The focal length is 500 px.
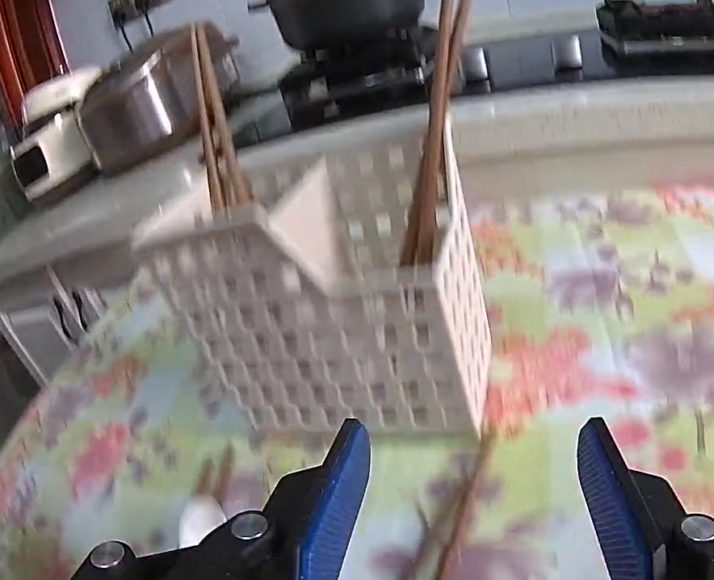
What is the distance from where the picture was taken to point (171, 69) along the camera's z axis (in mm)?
778

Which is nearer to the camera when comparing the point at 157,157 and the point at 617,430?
the point at 617,430

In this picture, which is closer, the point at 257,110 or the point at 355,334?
the point at 355,334

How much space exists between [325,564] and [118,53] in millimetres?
1394

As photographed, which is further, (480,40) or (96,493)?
(480,40)

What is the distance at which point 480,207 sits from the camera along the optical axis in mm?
467

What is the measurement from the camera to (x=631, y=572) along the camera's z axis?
0.07 meters

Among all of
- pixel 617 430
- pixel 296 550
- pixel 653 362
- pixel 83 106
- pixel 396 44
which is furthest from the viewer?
pixel 83 106

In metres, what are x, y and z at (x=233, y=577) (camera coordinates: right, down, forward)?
(-0.021, 0.043, 0.066)

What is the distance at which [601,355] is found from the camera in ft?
0.87

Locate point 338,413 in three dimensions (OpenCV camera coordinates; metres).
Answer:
(-0.011, 0.065, 0.263)

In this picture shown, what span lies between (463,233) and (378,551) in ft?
0.52

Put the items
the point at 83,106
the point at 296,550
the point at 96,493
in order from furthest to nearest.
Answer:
1. the point at 83,106
2. the point at 96,493
3. the point at 296,550

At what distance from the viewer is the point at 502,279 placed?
36.1 centimetres

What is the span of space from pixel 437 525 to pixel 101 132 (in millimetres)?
859

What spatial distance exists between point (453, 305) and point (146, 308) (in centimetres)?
43.8

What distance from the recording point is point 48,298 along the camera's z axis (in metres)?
0.79

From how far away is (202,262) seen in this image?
0.22 meters

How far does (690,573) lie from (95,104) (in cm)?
94.8

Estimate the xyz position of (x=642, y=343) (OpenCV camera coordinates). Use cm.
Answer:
(16.8, 3.2, 26.0)

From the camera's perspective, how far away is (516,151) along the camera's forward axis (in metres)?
0.41

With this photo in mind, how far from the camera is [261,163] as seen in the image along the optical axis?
0.28 metres

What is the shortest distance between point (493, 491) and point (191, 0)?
118.7 cm
